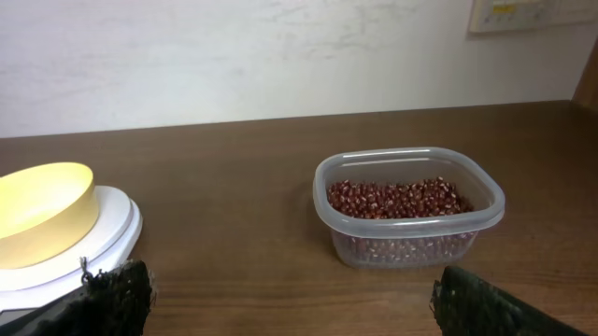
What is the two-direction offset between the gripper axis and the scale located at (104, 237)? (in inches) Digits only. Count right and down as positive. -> [-7.5, 4.6]
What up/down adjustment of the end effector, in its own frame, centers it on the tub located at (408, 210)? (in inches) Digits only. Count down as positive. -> 3.5
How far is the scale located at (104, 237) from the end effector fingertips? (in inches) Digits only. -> 11.1
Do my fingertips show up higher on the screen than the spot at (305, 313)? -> yes
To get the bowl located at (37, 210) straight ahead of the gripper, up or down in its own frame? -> down
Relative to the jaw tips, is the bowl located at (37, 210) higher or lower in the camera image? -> higher
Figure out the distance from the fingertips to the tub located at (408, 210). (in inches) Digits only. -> 9.0
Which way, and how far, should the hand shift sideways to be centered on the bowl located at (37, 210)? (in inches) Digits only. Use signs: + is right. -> -11.2
